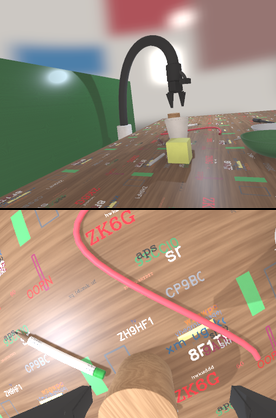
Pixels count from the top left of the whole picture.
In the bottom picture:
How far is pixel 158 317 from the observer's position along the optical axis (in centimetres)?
20.1

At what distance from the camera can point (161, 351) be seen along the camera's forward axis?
205mm

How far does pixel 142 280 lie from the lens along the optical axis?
0.197 m

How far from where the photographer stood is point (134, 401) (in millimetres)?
131

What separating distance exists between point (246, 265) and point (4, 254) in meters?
0.268

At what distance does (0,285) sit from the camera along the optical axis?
0.701 feet

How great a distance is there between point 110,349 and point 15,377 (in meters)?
0.136

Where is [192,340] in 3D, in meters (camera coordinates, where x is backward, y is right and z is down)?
(-0.201, 0.053, 0.026)

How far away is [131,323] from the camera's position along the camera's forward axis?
0.204 m

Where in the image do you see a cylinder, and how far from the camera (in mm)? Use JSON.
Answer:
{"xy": [140, 404], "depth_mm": 131}

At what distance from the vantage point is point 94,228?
195 mm

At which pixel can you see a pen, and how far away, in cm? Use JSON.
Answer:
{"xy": [63, 356], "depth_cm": 20.6}

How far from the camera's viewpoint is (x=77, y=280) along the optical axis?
8.01 inches

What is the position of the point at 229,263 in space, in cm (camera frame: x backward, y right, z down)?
(-18.7, 8.9, -4.8)
